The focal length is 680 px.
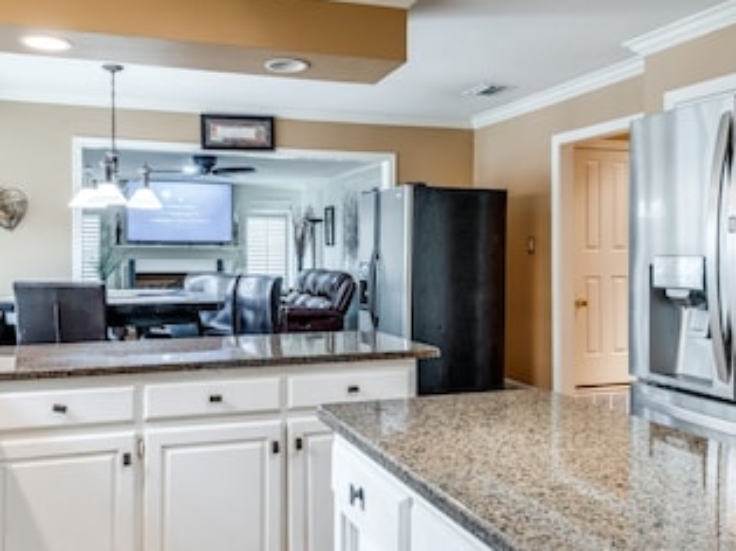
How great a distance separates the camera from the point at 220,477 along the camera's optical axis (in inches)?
93.5

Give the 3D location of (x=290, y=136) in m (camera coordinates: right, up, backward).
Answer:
(-0.67, 1.18, -5.71)

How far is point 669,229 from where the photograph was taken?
248cm

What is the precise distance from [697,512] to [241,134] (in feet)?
16.2

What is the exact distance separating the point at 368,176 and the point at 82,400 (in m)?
6.57

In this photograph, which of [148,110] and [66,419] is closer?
[66,419]

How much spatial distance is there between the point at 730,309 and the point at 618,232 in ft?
11.6

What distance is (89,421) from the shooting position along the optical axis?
2194 mm

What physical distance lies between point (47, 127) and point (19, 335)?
221 cm

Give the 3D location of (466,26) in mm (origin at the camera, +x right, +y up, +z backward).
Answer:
(497, 1303, -3593)

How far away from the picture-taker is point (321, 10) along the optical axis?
9.26 feet

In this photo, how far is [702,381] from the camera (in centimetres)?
235

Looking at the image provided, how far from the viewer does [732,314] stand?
87.4 inches

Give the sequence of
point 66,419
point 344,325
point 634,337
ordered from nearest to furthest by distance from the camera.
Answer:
point 66,419
point 634,337
point 344,325

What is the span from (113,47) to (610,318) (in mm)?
4398

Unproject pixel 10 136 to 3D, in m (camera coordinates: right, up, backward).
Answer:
(-2.68, 1.04, -4.85)

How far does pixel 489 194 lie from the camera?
5.34 m

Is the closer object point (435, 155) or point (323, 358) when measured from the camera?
point (323, 358)

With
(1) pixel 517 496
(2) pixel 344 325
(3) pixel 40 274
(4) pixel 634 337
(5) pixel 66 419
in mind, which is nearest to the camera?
(1) pixel 517 496

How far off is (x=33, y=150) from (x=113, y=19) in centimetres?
289

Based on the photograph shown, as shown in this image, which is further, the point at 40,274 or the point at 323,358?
the point at 40,274

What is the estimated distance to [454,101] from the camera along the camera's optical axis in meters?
5.43

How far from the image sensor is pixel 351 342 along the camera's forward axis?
2880mm
